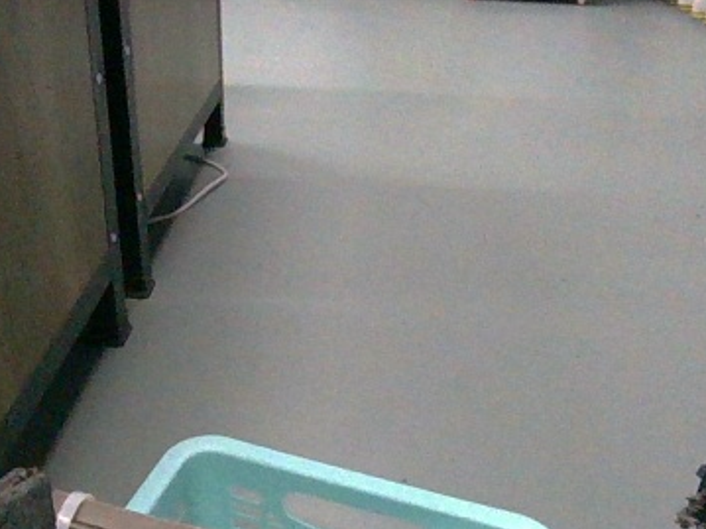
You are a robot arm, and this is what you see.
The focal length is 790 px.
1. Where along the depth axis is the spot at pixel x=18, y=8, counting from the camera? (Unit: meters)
Estimated at 0.678 m.
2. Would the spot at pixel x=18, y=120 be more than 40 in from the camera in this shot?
No
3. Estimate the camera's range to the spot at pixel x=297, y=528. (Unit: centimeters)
Somewhere near 53.2 cm.
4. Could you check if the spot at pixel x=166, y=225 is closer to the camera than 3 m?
Yes
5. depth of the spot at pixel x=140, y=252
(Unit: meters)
It's about 1.042 m away.
